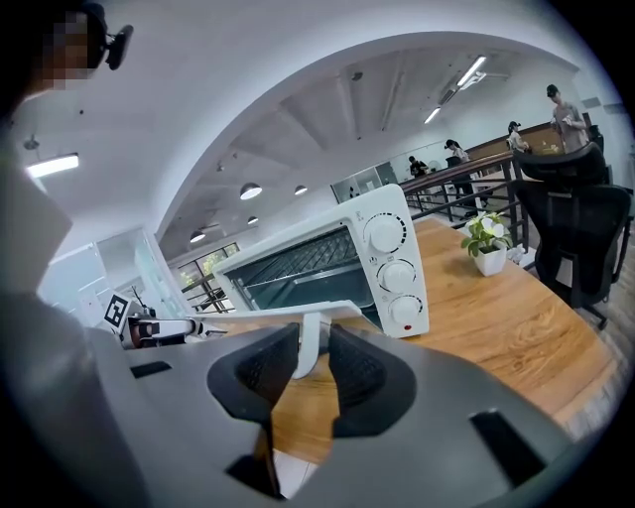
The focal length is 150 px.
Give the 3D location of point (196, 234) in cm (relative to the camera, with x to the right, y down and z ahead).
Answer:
(-391.9, -53.6, 405.3)

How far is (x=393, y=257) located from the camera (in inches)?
7.32

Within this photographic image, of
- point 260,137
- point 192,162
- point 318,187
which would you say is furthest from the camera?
point 318,187

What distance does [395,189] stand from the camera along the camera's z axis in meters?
0.158

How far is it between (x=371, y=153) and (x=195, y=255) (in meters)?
7.643

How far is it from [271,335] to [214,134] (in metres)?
1.827

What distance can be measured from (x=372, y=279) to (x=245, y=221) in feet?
20.629

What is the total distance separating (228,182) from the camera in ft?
12.749

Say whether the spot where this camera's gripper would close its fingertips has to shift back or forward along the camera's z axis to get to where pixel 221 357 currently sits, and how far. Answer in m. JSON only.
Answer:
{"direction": "back", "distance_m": 0.052}

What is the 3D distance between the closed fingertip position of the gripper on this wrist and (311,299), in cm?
30.6

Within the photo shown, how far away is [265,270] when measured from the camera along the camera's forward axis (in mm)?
459

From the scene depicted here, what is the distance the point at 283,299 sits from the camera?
1.531 feet

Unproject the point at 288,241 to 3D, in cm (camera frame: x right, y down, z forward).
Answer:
(-4.7, -1.5, 23.0)

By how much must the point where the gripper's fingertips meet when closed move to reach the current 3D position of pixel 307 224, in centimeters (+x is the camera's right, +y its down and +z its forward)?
(-0.9, -9.1, 10.3)

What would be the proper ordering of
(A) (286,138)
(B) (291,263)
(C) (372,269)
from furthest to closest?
(A) (286,138)
(B) (291,263)
(C) (372,269)

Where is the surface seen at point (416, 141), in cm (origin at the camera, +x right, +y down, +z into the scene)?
(348.6, -391.3, 404.6)

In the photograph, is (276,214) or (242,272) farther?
(276,214)

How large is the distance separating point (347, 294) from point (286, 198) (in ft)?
19.770

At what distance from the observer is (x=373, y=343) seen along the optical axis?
75mm

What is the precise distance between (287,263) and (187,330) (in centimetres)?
39.9

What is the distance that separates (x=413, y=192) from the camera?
0.894m

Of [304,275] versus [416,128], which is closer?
[304,275]

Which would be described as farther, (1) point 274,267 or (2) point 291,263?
(2) point 291,263

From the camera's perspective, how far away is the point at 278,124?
2.888 meters

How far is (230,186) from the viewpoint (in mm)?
4056

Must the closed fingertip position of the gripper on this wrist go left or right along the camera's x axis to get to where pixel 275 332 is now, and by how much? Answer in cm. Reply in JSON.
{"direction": "left", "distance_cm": 2.1}

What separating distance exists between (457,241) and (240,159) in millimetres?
4475
